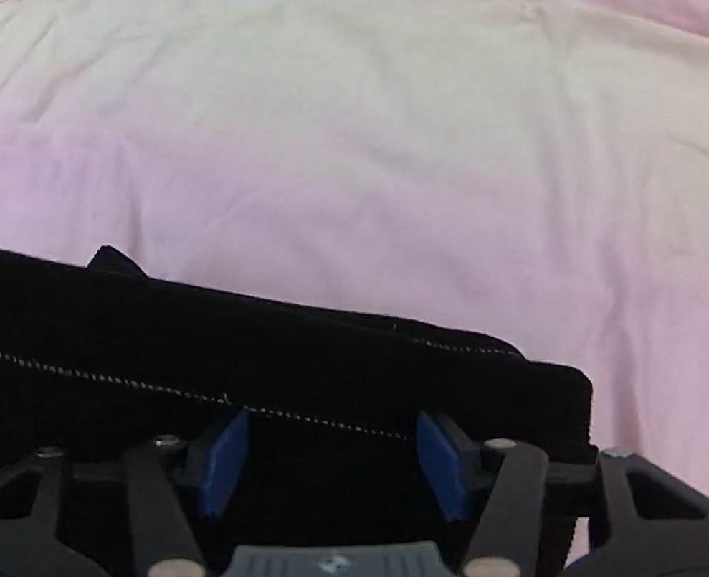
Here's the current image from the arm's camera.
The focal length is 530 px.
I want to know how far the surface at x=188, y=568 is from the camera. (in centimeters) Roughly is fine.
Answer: Somewhere near 6 cm.
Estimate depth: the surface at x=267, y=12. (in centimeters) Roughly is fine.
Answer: Depth: 37 cm.
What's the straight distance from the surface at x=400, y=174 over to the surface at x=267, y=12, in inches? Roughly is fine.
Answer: It's about 7 in.
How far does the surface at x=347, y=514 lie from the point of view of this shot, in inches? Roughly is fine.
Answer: Close to 6 in.
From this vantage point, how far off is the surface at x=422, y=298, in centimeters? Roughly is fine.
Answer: I'd estimate 26 cm.
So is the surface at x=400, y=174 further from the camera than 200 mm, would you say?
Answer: yes
